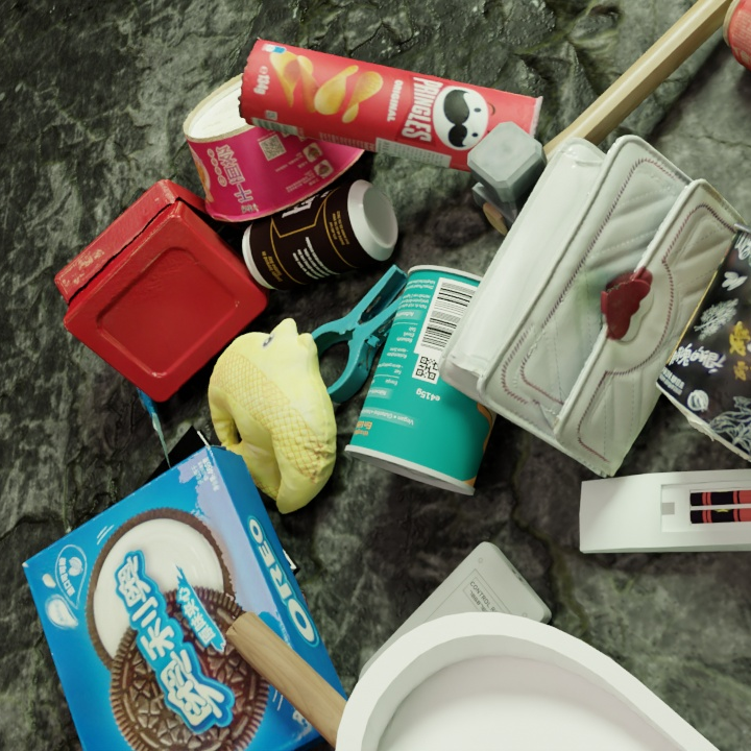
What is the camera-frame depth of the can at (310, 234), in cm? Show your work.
Edges: (244, 261), (396, 214)
Physical size parallel to the image plane ≈ 14.1 cm
Size in pixels = √((396 − 244)² + (261 − 214)²) = 159 px
Focal length ≈ 960 px
Distance from the camera = focal length × physical size ÷ size in pixels = 960 × 14.1 ÷ 159 = 85.1 cm
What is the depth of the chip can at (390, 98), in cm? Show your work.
Edges: (244, 69), (536, 131)
Physical size parallel to the image plane ≈ 24.0 cm
Size in pixels = √((536 − 244)² + (131 − 69)²) = 299 px
Distance from the camera = focal length × physical size ÷ size in pixels = 960 × 24.0 ÷ 299 = 77.1 cm
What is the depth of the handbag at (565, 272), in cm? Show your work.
Edges: (671, 162), (520, 426)
Physical size parallel to the image plane ≈ 20.4 cm
Size in pixels = √((671 − 520)² + (426 − 162)²) = 304 px
Distance from the camera = focal length × physical size ÷ size in pixels = 960 × 20.4 ÷ 304 = 64.4 cm
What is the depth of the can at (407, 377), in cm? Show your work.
Edges: (478, 277), (407, 478)
Physical size parallel to the image plane ≈ 15.9 cm
Size in pixels = √((478 − 407)² + (478 − 277)²) = 213 px
Distance from the camera = focal length × physical size ÷ size in pixels = 960 × 15.9 ÷ 213 = 71.7 cm
